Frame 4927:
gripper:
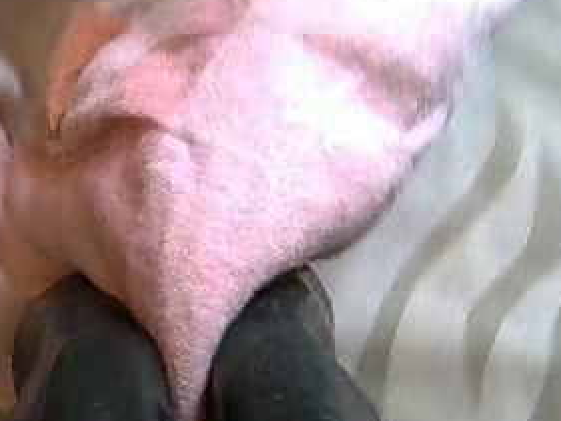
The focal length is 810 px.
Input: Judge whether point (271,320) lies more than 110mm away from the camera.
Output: No.
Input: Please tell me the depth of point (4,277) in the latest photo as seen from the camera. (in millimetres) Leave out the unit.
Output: 100
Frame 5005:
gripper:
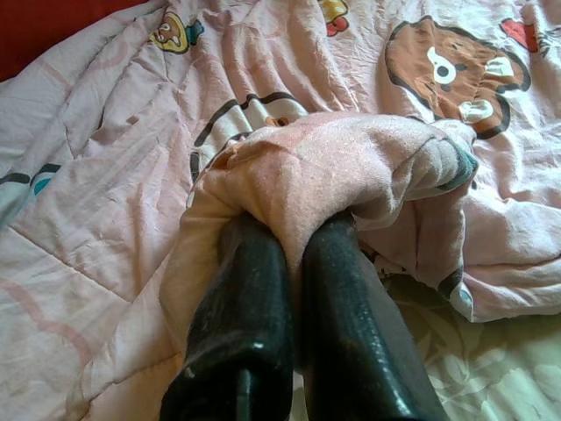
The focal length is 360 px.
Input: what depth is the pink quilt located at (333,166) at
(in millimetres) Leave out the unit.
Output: 79
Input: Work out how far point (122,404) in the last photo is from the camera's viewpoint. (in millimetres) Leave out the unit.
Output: 226
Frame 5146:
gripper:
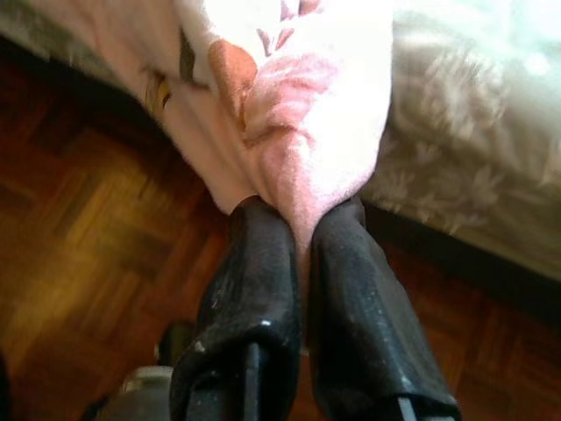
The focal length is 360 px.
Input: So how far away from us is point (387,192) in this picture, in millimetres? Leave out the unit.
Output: 512
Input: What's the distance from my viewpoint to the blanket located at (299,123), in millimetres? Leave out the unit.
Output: 78
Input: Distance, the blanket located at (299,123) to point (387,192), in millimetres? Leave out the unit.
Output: 462
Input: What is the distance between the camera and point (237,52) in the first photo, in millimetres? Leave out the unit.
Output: 92
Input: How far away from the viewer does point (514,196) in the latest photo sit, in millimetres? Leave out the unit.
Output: 420
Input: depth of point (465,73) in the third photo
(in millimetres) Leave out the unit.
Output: 361
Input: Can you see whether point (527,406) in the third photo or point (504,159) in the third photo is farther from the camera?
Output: point (527,406) in the third photo
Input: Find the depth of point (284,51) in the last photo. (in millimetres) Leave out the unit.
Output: 97
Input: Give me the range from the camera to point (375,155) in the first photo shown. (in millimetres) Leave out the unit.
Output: 95
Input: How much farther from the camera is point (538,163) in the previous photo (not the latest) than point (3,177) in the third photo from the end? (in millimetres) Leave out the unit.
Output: 280
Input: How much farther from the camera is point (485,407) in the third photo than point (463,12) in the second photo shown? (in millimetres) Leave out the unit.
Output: 277
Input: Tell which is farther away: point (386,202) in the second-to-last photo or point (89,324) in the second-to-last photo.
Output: point (89,324) in the second-to-last photo
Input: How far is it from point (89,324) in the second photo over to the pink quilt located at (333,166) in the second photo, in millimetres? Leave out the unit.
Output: 310
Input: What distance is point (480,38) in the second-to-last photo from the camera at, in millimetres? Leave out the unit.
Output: 504
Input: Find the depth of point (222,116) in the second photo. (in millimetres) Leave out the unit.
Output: 437
